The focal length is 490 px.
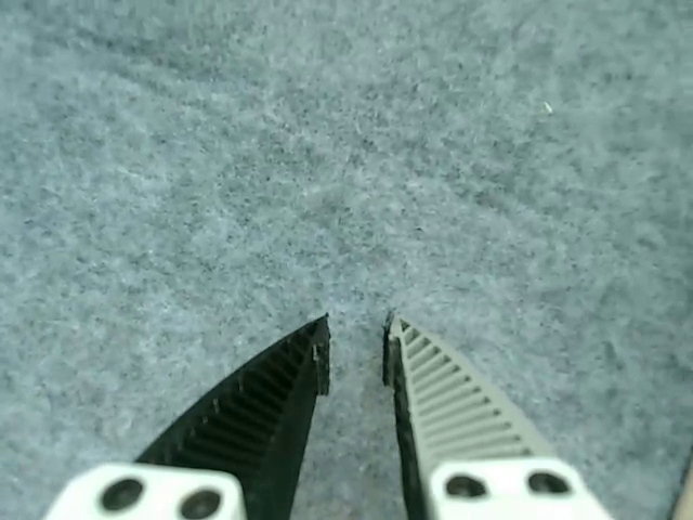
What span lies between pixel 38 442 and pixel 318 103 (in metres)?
0.12

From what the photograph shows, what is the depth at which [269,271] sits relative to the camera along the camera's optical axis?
0.13 metres

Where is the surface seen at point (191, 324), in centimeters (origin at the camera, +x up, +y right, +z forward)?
(-1.7, -4.1, 12.9)

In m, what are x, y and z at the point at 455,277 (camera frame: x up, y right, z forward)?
(-0.005, 0.028, 0.126)

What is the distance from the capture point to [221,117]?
0.12 m

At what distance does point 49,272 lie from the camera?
128mm

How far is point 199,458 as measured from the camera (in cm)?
8.0

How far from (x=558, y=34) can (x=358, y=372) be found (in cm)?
9.7

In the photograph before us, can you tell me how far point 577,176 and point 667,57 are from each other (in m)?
0.04

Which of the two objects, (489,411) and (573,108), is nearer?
(489,411)

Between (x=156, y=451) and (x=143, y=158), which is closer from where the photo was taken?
(x=156, y=451)

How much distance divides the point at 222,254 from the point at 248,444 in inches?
2.17

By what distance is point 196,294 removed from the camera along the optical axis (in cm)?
12.8

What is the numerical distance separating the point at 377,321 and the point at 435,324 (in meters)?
0.01

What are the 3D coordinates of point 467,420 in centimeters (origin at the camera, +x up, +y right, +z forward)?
(-2.9, 2.2, 8.8)

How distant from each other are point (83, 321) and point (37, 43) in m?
0.07

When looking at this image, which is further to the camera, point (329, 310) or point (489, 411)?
point (329, 310)

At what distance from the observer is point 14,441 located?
13.4cm

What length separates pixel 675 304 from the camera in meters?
0.13

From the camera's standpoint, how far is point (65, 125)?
122 mm

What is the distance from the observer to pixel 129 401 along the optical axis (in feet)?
0.43
